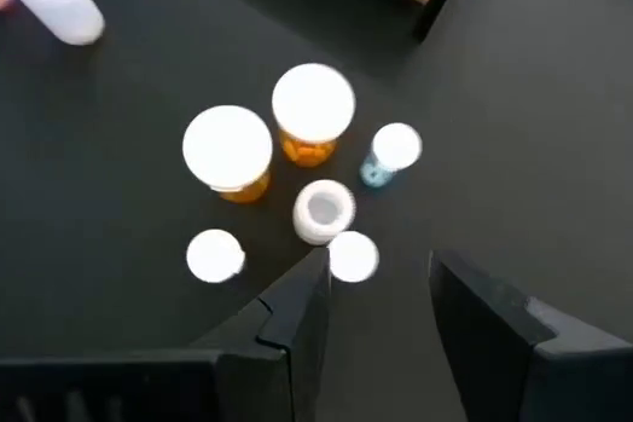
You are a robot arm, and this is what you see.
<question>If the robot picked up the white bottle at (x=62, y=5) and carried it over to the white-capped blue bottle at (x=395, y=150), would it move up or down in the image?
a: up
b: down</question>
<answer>b</answer>
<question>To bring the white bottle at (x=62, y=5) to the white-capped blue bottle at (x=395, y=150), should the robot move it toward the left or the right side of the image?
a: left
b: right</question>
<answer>b</answer>
